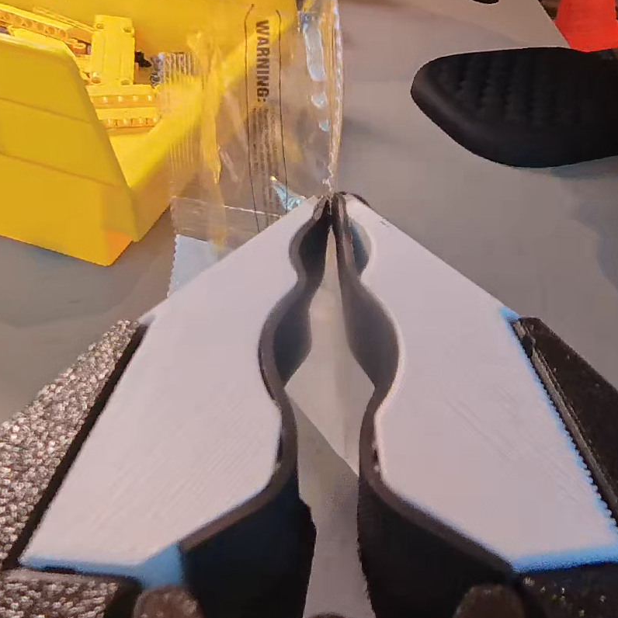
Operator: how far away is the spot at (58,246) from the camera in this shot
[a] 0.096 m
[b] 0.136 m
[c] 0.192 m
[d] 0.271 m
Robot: [d]
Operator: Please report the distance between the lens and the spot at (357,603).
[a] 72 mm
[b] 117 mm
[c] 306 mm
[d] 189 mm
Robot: [d]
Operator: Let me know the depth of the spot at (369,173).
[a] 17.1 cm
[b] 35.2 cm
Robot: [b]
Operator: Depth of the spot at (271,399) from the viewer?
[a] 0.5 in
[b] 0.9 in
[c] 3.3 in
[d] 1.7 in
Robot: [c]
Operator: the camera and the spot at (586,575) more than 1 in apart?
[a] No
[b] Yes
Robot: [b]
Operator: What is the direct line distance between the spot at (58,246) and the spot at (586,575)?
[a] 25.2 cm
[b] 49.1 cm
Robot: [a]
